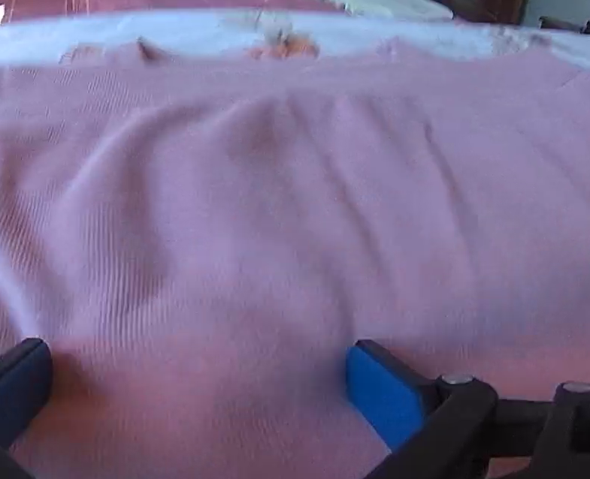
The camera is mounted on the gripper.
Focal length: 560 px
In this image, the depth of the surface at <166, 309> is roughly 16.8 centimetres.
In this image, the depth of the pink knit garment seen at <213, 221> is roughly 20.3 centimetres.
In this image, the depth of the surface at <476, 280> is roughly 20.1 centimetres.
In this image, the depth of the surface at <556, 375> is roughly 16.9 centimetres.
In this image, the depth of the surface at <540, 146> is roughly 29.0 centimetres.
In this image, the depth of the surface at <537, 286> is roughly 20.2 centimetres.
